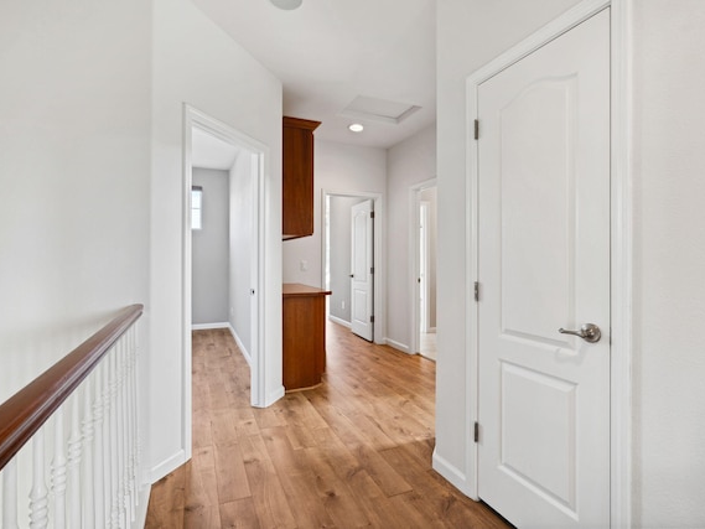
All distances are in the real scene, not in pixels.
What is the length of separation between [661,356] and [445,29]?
1875 mm

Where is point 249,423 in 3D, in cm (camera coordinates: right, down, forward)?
(-75, 116, 267)

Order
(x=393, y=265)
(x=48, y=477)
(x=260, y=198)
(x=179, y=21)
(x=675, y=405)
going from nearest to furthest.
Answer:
(x=48, y=477) → (x=675, y=405) → (x=179, y=21) → (x=260, y=198) → (x=393, y=265)

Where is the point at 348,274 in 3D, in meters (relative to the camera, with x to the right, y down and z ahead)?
(-0.07, 0.17, 6.27)

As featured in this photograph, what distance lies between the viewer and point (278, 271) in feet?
10.2

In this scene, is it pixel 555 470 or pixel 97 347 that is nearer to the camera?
pixel 97 347

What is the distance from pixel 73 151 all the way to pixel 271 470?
6.51ft

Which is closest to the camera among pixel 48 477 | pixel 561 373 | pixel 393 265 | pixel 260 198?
pixel 48 477

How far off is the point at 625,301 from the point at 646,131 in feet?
1.78

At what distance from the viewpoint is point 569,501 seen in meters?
1.42

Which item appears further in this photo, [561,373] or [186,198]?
[186,198]

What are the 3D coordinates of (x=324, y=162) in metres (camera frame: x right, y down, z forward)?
(-0.38, -1.33, 4.81)

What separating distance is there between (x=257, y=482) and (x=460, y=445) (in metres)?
1.10

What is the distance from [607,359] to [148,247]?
2122 millimetres

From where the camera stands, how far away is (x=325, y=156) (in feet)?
15.8

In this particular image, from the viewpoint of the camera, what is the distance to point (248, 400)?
10.1 ft

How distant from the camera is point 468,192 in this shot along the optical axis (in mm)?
1856

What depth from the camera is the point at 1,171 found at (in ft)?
5.47

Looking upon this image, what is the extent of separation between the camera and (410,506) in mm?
1778

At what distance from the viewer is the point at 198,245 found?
19.7 feet

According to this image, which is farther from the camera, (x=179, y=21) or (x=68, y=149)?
(x=179, y=21)

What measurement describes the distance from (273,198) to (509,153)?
1.91 metres

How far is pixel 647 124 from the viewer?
46.3 inches
